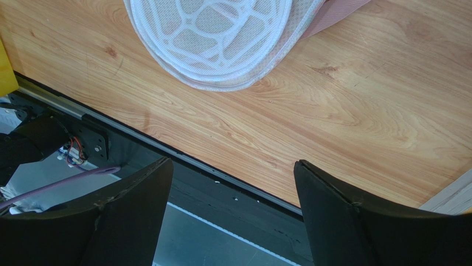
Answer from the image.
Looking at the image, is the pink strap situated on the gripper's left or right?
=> right
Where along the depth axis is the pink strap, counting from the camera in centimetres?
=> about 20.4 cm
